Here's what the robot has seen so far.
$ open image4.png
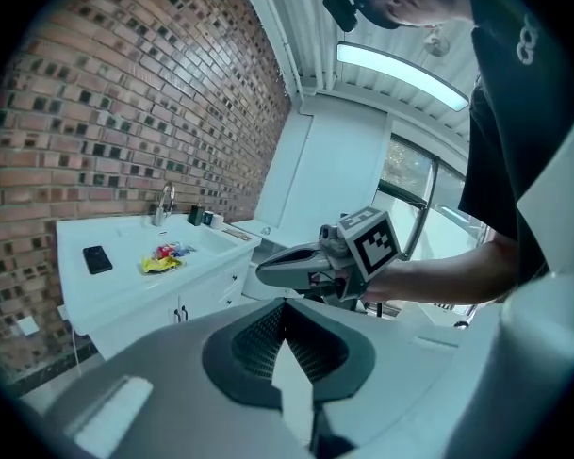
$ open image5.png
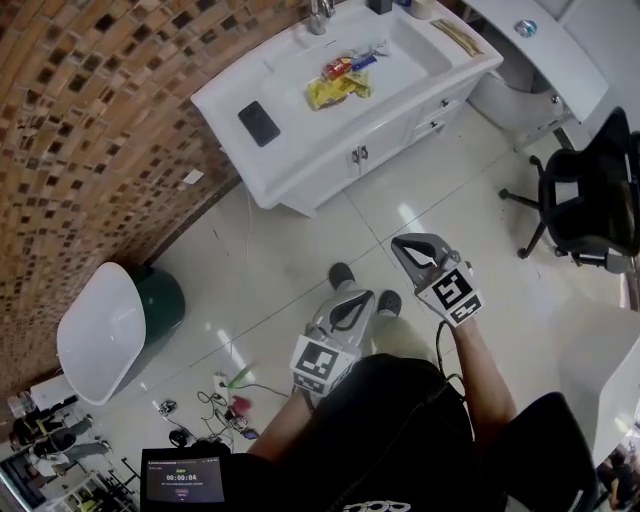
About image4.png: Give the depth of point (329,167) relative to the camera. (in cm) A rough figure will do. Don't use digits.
One hundred sixty-three centimetres.
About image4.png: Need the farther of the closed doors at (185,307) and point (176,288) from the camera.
The closed doors at (185,307).
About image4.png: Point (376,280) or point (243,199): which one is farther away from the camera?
Point (243,199).
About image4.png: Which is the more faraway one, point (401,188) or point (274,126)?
Point (401,188).
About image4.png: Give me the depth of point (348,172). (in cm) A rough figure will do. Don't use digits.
One hundred fifty-nine centimetres.
